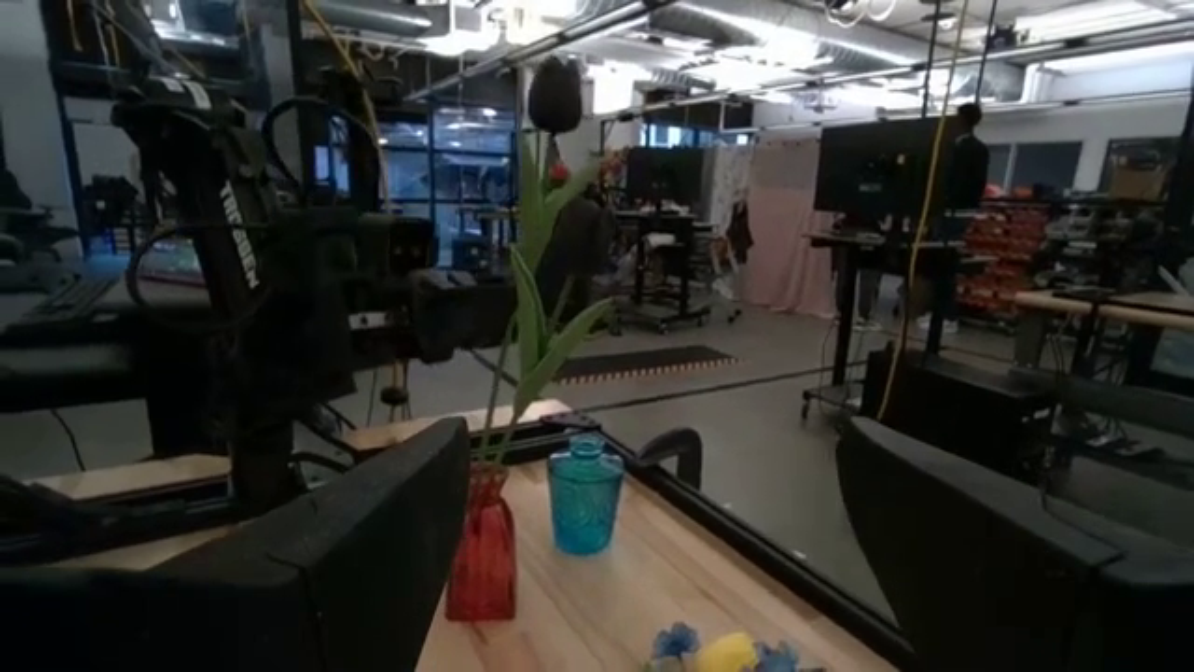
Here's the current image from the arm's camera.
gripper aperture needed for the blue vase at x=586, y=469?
2.3 inches
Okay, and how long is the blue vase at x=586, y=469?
4.0 inches
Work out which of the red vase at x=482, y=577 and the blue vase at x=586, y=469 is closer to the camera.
the red vase
